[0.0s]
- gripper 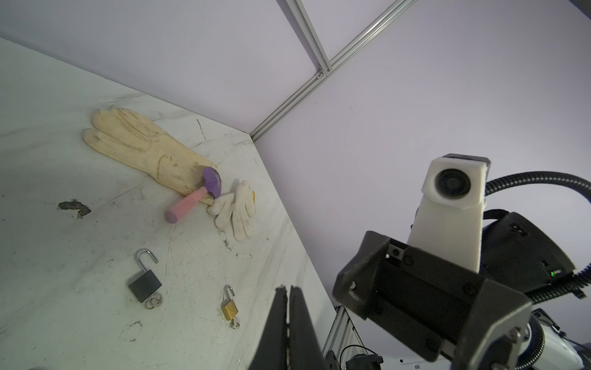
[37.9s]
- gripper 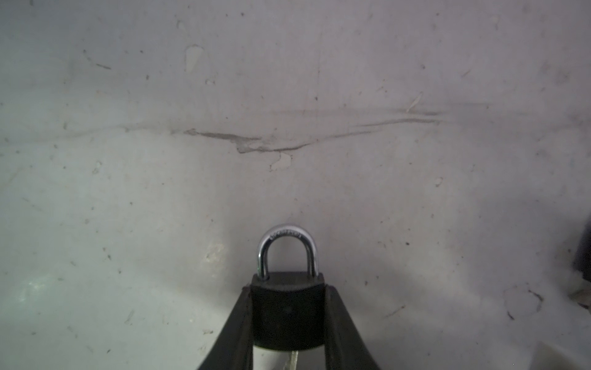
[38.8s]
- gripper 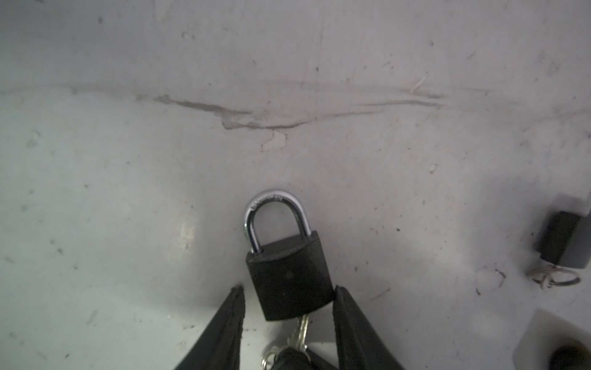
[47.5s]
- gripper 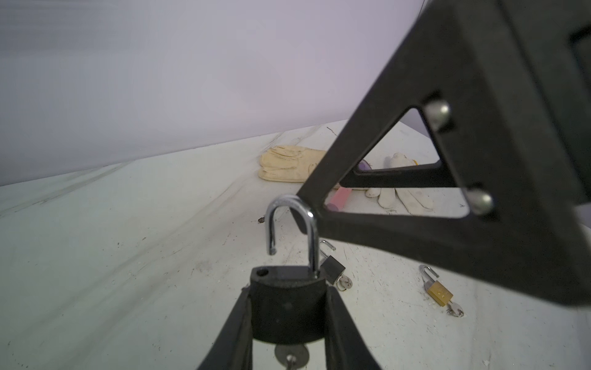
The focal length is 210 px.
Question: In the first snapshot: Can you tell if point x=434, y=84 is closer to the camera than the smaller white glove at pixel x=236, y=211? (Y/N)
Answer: N

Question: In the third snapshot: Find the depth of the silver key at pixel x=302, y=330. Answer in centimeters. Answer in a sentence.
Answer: The silver key at pixel x=302, y=330 lies at roughly 10.2 cm from the camera.

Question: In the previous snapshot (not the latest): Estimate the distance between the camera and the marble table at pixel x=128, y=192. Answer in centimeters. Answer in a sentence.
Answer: From the lens, the marble table at pixel x=128, y=192 is about 7.9 cm away.

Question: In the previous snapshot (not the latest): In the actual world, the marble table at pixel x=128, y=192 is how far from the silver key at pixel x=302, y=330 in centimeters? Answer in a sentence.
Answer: The marble table at pixel x=128, y=192 and the silver key at pixel x=302, y=330 are 9.6 cm apart.

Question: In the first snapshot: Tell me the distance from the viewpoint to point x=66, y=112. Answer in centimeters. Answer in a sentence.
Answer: The estimated depth of point x=66, y=112 from the camera is 33.0 cm.

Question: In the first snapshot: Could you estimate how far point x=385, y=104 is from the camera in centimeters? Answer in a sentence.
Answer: Measured from the camera, point x=385, y=104 is 71.0 cm away.

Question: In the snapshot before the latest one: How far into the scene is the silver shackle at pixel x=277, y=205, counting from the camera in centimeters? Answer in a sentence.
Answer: Seen from the camera, the silver shackle at pixel x=277, y=205 lies at a depth of 9.0 cm.

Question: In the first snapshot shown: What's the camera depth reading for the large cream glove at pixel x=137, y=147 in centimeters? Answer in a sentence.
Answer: The z-distance from the camera to the large cream glove at pixel x=137, y=147 is 39.1 cm.

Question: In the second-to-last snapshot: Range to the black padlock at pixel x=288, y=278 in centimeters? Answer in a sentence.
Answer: The scene depth at the black padlock at pixel x=288, y=278 is 8.7 cm.

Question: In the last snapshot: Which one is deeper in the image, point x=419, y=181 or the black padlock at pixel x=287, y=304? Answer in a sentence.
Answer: Ranking the black padlock at pixel x=287, y=304 and point x=419, y=181 by depth, the farther comes out as point x=419, y=181.

